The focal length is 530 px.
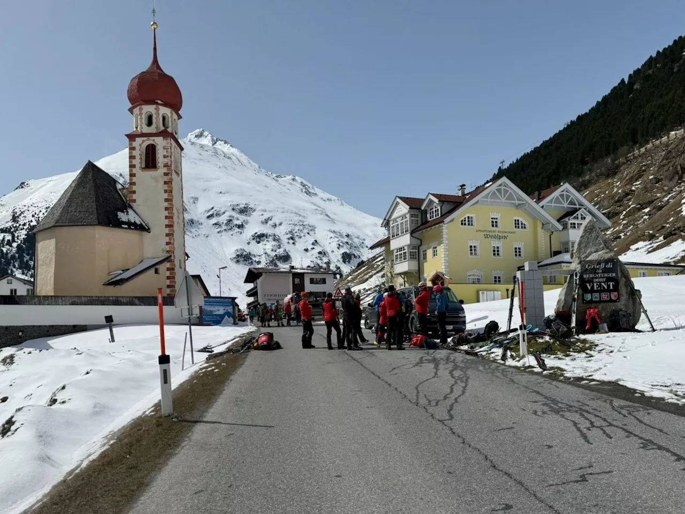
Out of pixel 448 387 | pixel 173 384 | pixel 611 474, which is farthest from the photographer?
pixel 173 384

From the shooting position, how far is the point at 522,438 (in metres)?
5.55

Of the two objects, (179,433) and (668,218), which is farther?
(668,218)

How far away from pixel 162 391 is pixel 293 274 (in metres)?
68.2

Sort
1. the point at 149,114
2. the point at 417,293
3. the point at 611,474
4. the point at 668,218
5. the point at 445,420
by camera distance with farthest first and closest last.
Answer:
the point at 668,218 > the point at 149,114 > the point at 417,293 > the point at 445,420 > the point at 611,474

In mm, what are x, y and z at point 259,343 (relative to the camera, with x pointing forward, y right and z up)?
(17125, -2709, -2813)

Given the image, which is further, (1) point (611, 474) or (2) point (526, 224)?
(2) point (526, 224)

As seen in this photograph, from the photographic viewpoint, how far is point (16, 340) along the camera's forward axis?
2709 cm

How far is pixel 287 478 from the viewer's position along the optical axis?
4656 mm

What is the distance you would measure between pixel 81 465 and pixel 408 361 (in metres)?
7.85

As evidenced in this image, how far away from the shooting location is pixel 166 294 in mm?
37250

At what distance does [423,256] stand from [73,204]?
27645mm

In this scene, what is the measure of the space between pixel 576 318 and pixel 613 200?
64.4 meters

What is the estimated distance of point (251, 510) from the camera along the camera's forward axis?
399cm

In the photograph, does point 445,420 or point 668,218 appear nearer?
point 445,420

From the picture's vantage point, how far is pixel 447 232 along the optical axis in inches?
1635

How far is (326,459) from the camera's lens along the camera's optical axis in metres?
5.18

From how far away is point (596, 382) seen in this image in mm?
8617

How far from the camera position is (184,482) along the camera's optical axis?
4703mm

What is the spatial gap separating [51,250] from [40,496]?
35.0m

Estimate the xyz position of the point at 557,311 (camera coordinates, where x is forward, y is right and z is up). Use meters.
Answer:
(14.12, 5.77, -1.47)

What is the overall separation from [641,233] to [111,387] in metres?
55.8

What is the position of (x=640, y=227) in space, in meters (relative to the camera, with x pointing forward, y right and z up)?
(57.53, 32.62, 3.25)
